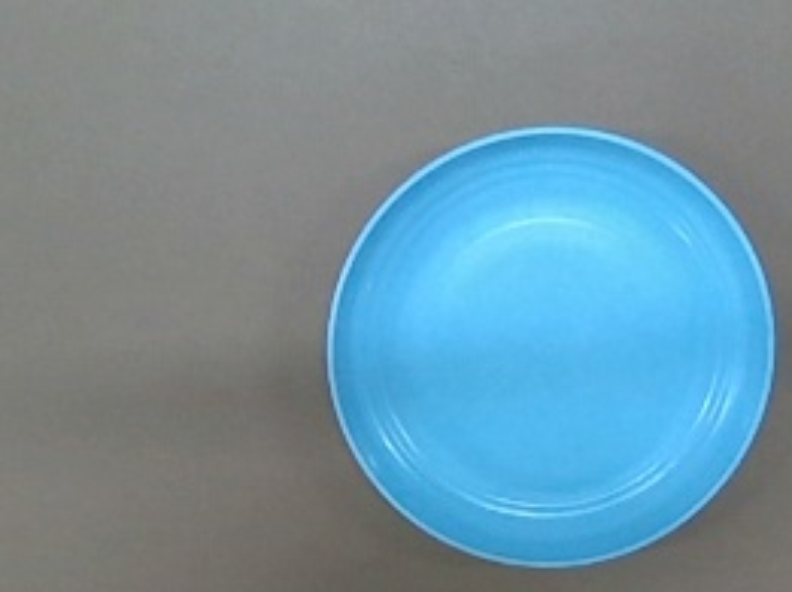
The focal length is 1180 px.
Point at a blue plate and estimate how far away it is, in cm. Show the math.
Location: (550, 317)
Edges: (329, 347), (772, 347)
Span in the image = 772 - 329 = 443 px
Physical span ≈ 19.6 cm
Depth = focal length · physical span / span in the image = 1180 · 19.6 / 443 = 52.2 cm
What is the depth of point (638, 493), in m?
0.555
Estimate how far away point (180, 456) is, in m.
0.555
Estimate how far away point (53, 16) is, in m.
0.495
